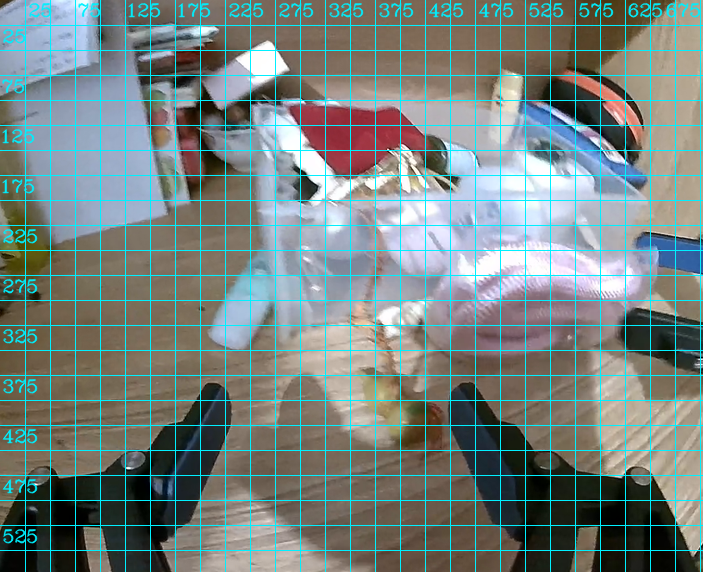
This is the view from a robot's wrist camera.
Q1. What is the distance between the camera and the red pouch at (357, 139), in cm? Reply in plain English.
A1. From the lens, the red pouch at (357, 139) is about 16.1 cm away.

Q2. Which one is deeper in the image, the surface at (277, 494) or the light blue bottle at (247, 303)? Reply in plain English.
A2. Of the light blue bottle at (247, 303) and the surface at (277, 494), the one sitting further away is the light blue bottle at (247, 303).

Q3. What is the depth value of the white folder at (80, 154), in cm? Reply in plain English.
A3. The white folder at (80, 154) has a depth from the camera of 20.5 cm.

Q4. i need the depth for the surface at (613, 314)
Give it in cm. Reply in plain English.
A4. Seen from the camera, the surface at (613, 314) lies at a depth of 14.0 cm.

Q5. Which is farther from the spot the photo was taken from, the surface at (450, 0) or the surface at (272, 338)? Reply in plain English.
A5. Between the surface at (450, 0) and the surface at (272, 338), the object deeper in the scene is the surface at (450, 0).

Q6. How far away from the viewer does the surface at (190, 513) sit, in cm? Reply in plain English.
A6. Relative to the camera, the surface at (190, 513) sits at a depth of 6.6 cm.

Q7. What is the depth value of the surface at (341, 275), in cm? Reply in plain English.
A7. Seen from the camera, the surface at (341, 275) lies at a depth of 16.4 cm.

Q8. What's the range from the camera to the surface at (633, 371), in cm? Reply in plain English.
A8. Judging by eye, the surface at (633, 371) is 16.8 cm from the camera.

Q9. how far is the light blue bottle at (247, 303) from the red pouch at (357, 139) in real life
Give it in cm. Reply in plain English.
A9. Between the red pouch at (357, 139) and the light blue bottle at (247, 303), the distance is 10.1 cm.

